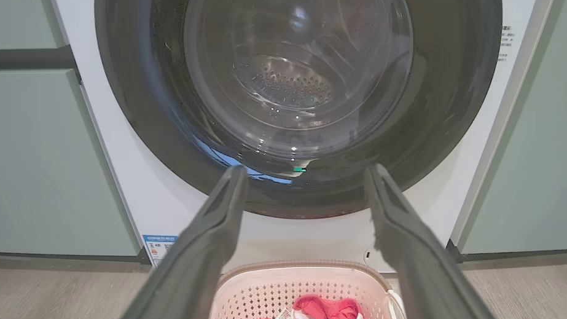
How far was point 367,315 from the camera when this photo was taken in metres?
0.537

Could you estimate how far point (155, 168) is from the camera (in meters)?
0.513

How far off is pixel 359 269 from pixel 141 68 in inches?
17.87

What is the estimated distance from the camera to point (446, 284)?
64mm

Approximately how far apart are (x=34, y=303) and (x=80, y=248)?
180 mm

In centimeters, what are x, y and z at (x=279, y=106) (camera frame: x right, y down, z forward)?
(-0.5, -8.1, 46.3)

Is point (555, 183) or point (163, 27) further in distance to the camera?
point (555, 183)

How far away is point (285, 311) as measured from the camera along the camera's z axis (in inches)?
22.86

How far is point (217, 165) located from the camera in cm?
47.2

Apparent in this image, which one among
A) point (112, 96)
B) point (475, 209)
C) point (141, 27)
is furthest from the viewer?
point (475, 209)

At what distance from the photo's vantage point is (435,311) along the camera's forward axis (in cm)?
6.1

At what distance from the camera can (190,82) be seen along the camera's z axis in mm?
435

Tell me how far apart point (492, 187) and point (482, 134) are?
126mm

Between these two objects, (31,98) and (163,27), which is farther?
(31,98)

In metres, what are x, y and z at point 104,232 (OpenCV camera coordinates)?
(-0.338, 0.136, 0.615)

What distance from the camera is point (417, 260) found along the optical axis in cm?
7.1

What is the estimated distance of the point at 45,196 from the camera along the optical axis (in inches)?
22.38

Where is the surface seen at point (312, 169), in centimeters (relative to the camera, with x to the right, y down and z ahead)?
(4.5, 1.5, 47.5)

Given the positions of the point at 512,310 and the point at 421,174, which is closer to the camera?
the point at 421,174

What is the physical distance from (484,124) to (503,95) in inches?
1.98

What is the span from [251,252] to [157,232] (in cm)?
18.0

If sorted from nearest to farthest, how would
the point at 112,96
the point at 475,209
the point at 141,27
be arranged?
1. the point at 141,27
2. the point at 112,96
3. the point at 475,209

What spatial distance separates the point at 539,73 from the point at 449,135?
0.165 metres
